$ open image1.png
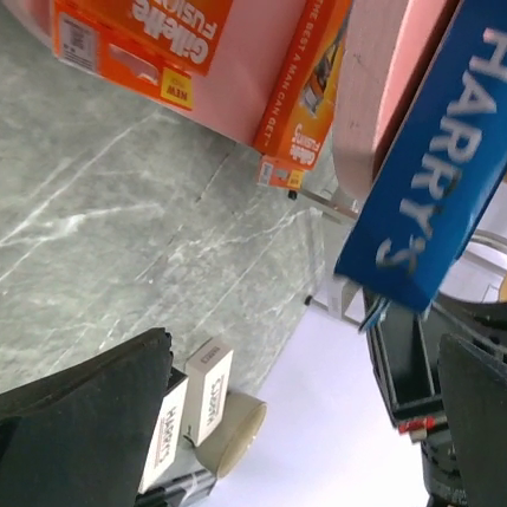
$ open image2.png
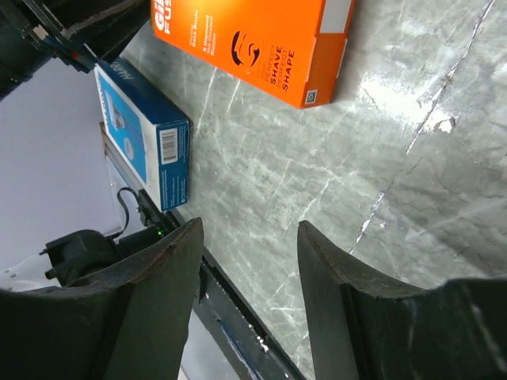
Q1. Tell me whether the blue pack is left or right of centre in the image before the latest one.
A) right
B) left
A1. A

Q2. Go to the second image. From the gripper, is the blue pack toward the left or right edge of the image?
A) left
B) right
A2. A

